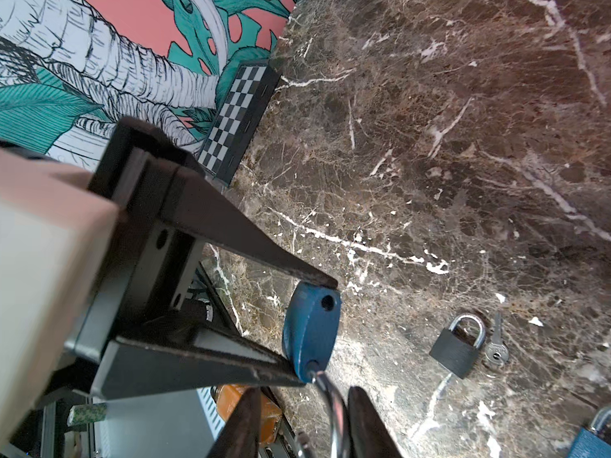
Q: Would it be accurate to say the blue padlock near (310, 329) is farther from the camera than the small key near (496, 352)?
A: no
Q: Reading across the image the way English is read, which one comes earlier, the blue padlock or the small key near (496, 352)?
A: the blue padlock
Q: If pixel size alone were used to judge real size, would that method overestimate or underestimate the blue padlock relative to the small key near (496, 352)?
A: overestimate
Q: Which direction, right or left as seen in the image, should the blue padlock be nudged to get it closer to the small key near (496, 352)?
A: right
